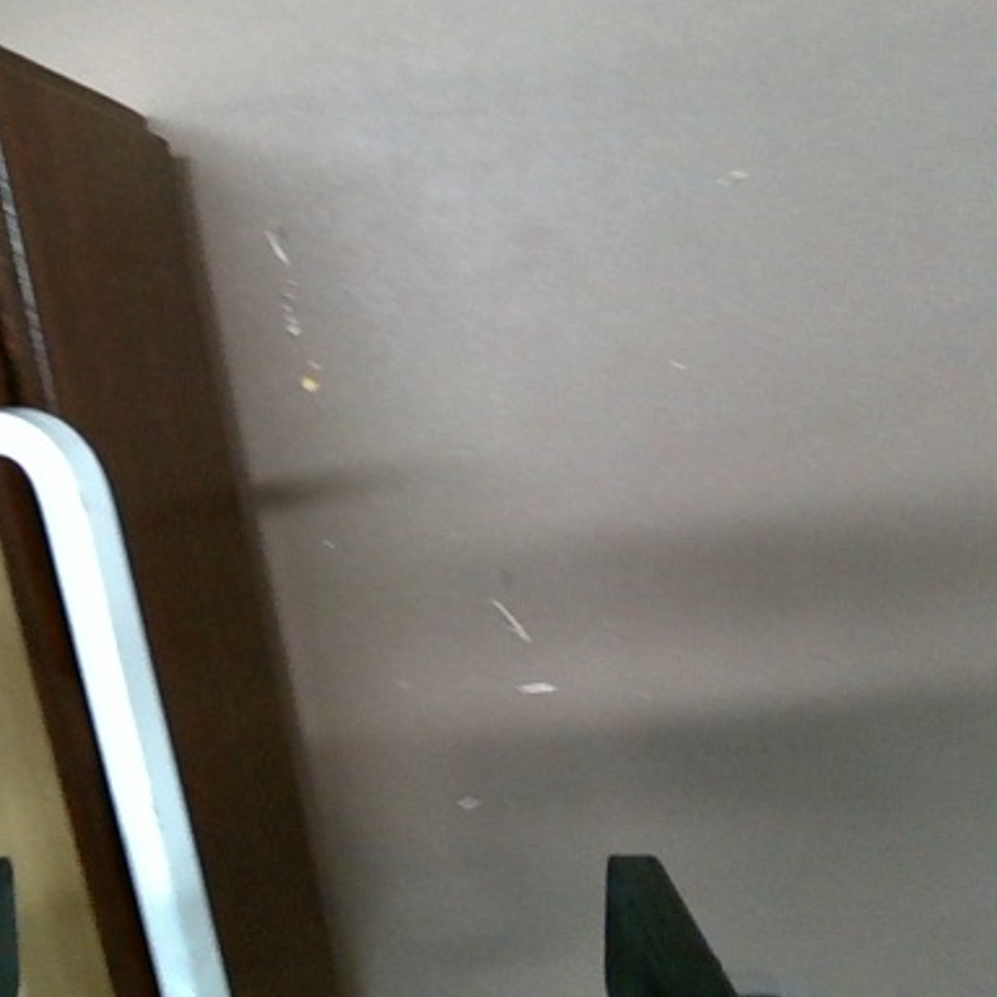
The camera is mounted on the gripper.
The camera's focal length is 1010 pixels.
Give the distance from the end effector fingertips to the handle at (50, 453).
8.6 centimeters.
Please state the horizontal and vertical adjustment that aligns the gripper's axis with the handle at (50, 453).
4.7 centimeters left; 6.9 centimeters up.
